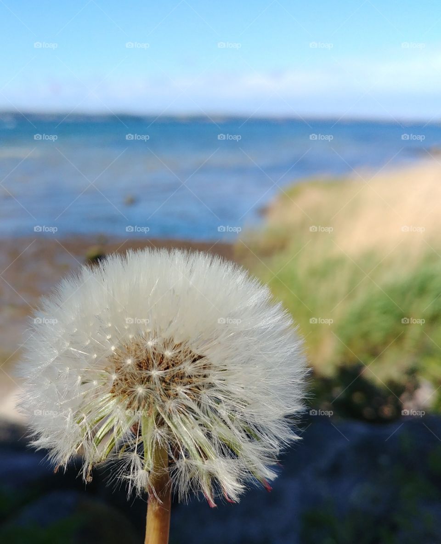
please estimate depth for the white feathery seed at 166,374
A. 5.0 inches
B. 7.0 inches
A
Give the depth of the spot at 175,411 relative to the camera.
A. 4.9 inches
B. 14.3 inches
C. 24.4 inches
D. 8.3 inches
A
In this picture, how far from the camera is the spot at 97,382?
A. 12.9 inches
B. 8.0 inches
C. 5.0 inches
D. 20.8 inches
C
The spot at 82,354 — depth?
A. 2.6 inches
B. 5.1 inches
B
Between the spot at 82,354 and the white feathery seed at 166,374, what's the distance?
0.6 inches
